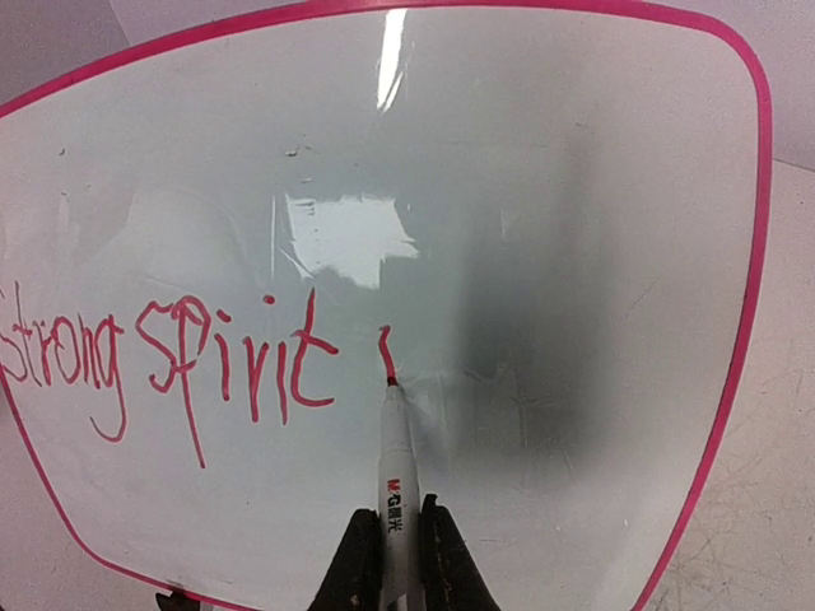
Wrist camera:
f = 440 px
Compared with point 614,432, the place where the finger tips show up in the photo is lower.
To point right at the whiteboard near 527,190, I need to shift 3.6 centimeters to the right and 6.3 centimeters up.
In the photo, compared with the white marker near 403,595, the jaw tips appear higher.
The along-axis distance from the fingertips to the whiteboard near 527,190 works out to 6.4 centimeters.
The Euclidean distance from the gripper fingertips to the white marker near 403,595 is 3.3 centimeters.
